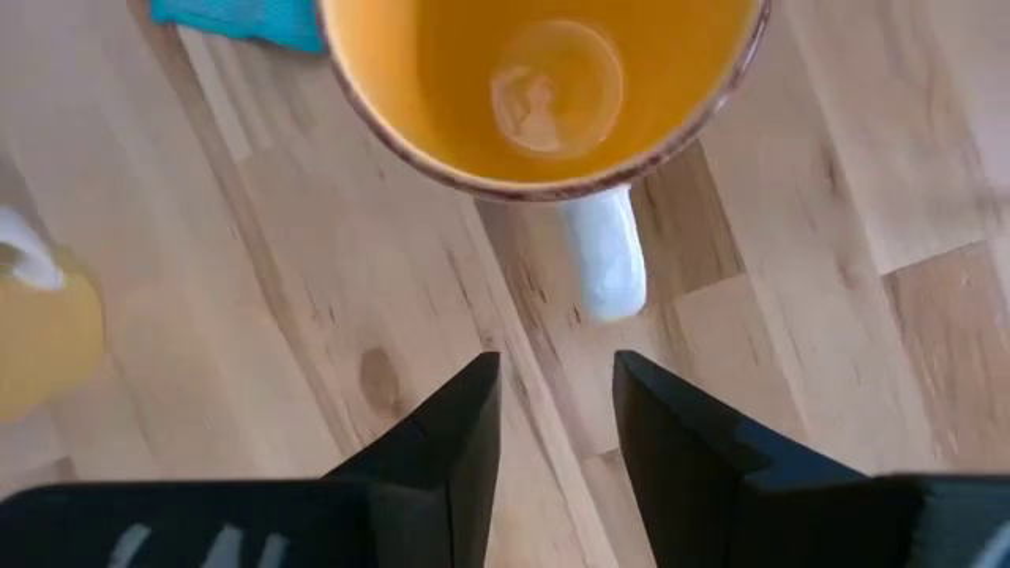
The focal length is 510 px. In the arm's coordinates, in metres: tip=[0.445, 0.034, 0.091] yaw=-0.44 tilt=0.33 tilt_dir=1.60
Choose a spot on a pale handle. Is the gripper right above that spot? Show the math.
Pale handle: pixel (37, 270)
Going straight down, the gripper lands at: (578, 315)
Error right in the image ≈ -0.198 m
Error up in the image ≈ 0.019 m
Image right, in the arm's axes = (cos(yaw), sin(yaw)) = (cos(-0.44), sin(-0.44)) = (0.905, -0.426)
Image up, in the arm's axes = (-sin(yaw), cos(yaw)) = (0.426, 0.905)
Move = error right × image right + error up × image up = -0.198 × (0.905, -0.426) + 0.019 × (0.426, 0.905) = (-0.171, 0.102) m
Goal = tip + move = (0.445, 0.034) + (-0.171, 0.102) = (0.274, 0.136) m
Length of the move = √((-0.171)² + 0.102²) = 0.199 m
Lined up (within 0.02 m)? 0.199 ≥ 0.02, so no
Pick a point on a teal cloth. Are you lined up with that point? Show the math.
Teal cloth: pixel (278, 22)
Going straight down, the gripper lands at: (578, 315)
Error right in the image ≈ -0.111 m
Error up in the image ≈ 0.110 m
Image right, in the arm's axes = (cos(yaw), sin(yaw)) = (cos(-0.44), sin(-0.44)) = (0.905, -0.426)
Image up, in the arm's axes = (-sin(yaw), cos(yaw)) = (0.426, 0.905)
Move = error right × image right + error up × image up = -0.111 × (0.905, -0.426) + 0.110 × (0.426, 0.905) = (-0.054, 0.147) m
Goal = tip + move = (0.445, 0.034) + (-0.054, 0.147) = (0.391, 0.181) m
Length of the move = √((-0.054)² + 0.147²) = 0.157 m
Lined up (within 0.02 m)? 0.157 ≥ 0.02, so no
